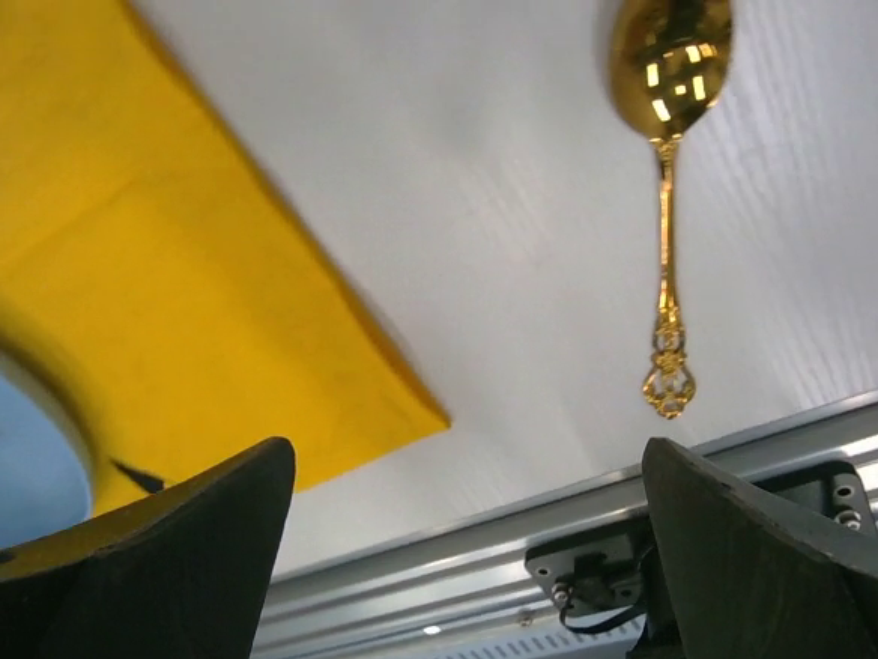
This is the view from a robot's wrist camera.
With x increasing rightward, is the step dx from the image centre to the yellow cloth at <205, 334> positive?
Options: no | yes
no

Facing the same way as the lens, would the yellow cloth at <205, 334> be off to your right or left?
Options: left | right
left

